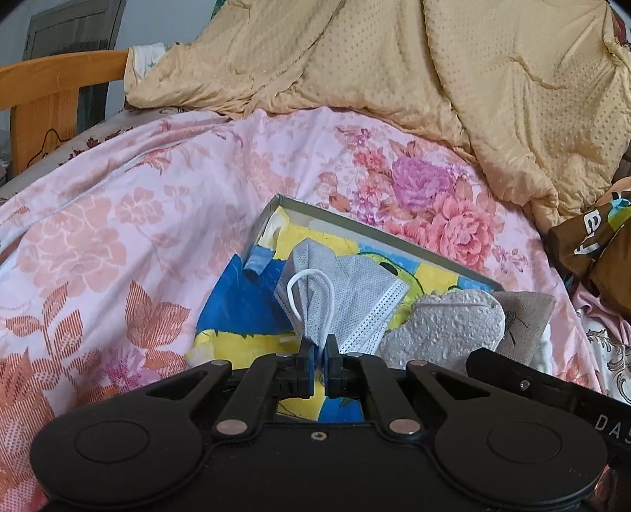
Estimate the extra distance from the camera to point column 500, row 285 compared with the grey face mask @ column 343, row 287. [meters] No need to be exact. 0.21
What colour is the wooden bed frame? Light orange-brown
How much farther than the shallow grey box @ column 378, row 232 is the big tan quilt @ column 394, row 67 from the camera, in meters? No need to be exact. 0.15
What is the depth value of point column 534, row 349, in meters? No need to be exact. 0.16
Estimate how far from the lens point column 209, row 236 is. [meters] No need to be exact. 0.22
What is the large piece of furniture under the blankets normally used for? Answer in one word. Sleeping
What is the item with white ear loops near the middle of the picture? A face mask
